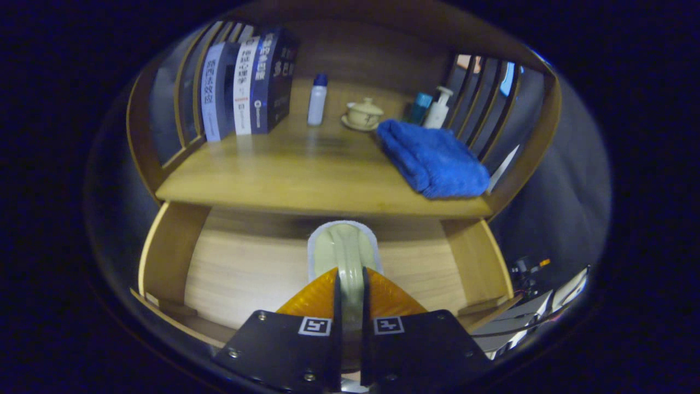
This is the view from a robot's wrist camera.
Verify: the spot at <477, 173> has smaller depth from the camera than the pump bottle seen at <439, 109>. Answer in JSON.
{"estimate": true}

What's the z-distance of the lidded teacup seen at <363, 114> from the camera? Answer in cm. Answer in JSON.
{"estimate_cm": 31.3}

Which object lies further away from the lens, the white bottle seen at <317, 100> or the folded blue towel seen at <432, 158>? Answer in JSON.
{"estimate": "white bottle"}

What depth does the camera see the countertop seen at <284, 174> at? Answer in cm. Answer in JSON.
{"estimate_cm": 21.1}

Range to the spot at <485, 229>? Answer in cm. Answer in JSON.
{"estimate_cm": 23.9}

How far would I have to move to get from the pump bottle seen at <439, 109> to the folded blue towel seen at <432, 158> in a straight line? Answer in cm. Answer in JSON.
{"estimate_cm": 24.7}

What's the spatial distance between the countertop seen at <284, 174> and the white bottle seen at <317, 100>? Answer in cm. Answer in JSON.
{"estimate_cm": 20.9}

